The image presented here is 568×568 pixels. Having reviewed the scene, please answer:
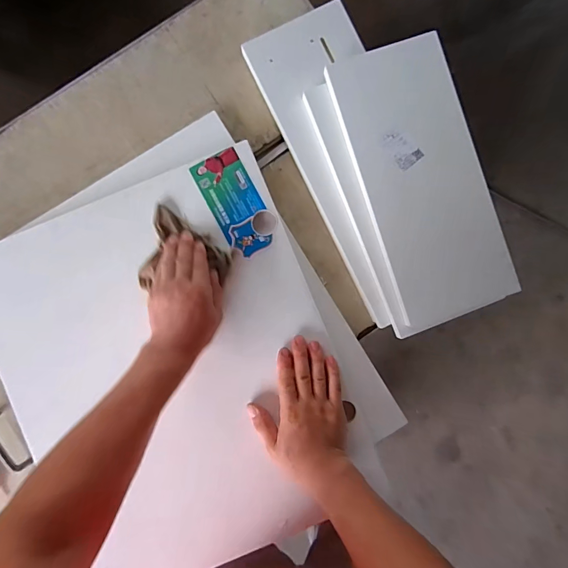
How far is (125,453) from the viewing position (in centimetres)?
37.8

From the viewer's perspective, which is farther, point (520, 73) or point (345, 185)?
point (520, 73)

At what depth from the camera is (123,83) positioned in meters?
0.587

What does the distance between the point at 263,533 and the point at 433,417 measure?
1003mm

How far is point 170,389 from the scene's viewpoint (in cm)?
44.4

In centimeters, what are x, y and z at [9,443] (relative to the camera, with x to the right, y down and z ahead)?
(-41.2, 23.9, 57.2)

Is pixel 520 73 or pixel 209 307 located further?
pixel 520 73

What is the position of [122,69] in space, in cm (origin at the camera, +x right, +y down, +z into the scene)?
(-25.1, -33.2, 59.0)

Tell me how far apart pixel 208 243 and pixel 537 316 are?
1.360m

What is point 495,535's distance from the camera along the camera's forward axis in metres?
1.401

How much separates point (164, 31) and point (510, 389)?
5.189ft

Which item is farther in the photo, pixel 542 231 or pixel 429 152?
pixel 542 231

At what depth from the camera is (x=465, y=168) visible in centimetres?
50.7

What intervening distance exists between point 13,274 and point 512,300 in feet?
4.929

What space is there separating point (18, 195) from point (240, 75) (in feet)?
1.286

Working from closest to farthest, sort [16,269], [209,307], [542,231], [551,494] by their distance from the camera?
[209,307], [16,269], [542,231], [551,494]

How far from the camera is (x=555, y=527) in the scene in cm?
139.1

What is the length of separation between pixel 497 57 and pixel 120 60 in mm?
1413

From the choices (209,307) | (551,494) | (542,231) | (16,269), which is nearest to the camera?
(209,307)

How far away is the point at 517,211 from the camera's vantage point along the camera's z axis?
4.189 ft

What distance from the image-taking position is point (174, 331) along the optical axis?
1.506 feet

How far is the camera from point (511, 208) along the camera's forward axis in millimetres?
1276

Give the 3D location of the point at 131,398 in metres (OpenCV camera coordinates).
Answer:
(-0.160, 0.120, 0.399)
